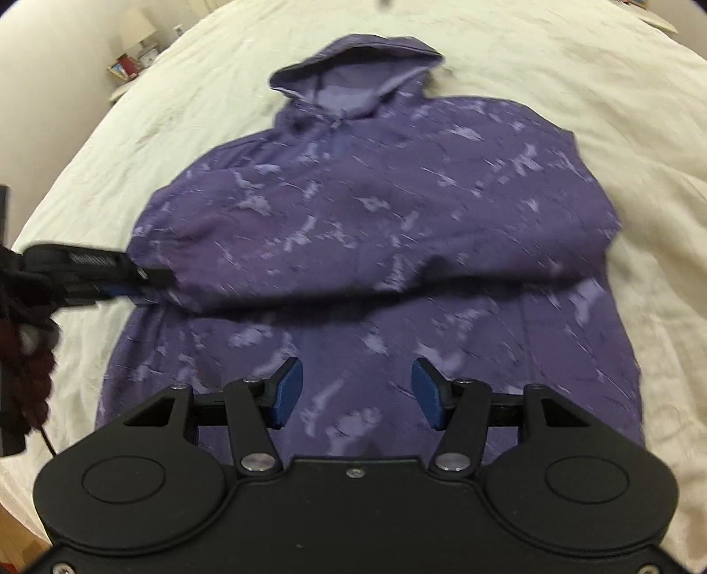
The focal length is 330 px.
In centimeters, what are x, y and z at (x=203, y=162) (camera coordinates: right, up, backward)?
(-19.6, 16.8, -35.8)

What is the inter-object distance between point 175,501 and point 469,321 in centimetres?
19.1

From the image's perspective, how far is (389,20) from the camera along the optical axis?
1.623ft

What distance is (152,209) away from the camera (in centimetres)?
33.8

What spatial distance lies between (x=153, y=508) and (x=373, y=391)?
163 millimetres

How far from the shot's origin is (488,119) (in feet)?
0.841

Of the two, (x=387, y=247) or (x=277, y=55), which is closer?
(x=387, y=247)

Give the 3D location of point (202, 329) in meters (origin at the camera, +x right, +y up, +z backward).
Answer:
(-0.127, -0.027, -0.245)

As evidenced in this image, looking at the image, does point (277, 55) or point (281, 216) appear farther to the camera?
point (277, 55)

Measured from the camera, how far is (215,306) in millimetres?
249

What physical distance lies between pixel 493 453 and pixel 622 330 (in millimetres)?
122

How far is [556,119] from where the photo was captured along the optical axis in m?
0.260

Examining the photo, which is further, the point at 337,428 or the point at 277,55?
the point at 277,55

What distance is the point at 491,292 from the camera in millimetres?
206

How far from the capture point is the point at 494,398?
0.088 m

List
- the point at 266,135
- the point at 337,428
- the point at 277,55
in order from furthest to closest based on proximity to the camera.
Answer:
the point at 277,55, the point at 266,135, the point at 337,428

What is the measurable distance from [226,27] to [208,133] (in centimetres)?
79.5

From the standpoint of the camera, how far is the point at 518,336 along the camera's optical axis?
0.619ft

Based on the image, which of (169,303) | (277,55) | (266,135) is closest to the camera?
(169,303)

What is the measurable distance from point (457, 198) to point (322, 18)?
2.412 feet

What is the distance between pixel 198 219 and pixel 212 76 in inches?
20.64

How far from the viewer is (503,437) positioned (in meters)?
0.151

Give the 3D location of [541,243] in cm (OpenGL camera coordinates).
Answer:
(11.7, 3.3, -18.8)
